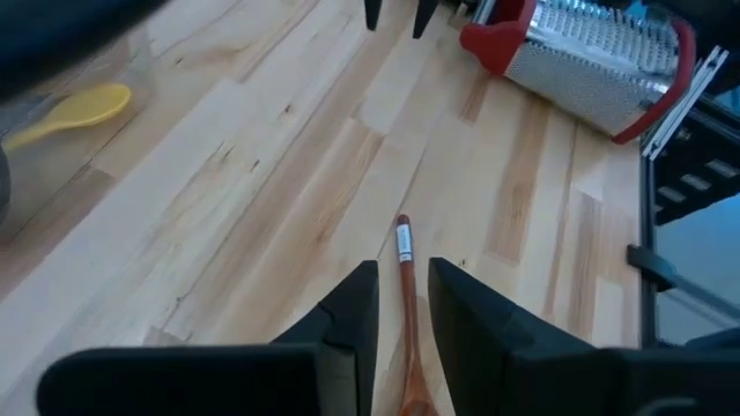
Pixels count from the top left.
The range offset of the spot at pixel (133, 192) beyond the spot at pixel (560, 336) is 242 millimeters.
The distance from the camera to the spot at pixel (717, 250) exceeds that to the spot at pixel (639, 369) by 1674 millimeters.
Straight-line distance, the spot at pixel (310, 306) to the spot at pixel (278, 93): 225 millimeters.
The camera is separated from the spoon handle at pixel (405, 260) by 335 millimeters.
